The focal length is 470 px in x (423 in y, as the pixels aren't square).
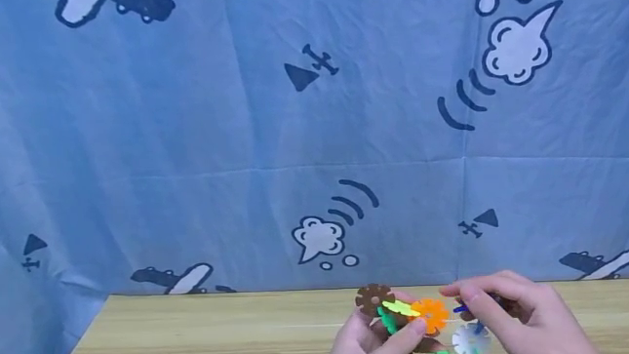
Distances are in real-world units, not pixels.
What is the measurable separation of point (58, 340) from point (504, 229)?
64.6 centimetres

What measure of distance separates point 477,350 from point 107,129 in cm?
49.6

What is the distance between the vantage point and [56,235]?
0.720m

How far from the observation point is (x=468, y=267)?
640 mm

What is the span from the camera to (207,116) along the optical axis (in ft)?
1.919

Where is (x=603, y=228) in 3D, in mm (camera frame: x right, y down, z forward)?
(395, 75, 574)

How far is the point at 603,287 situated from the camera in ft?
2.024

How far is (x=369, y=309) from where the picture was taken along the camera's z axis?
374 mm

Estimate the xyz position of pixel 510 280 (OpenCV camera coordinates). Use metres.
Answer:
(0.151, 0.088, 0.335)

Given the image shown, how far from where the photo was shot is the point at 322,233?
0.653m

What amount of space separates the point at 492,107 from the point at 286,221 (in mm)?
315

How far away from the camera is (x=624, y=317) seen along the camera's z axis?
1.834 ft

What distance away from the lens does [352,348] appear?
0.367 m

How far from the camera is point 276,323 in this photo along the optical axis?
2.239ft

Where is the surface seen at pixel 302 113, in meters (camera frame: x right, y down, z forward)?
(-0.011, -0.079, 0.562)

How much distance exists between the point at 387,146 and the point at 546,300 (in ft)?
0.983

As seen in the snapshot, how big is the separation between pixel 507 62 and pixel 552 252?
12.23 inches
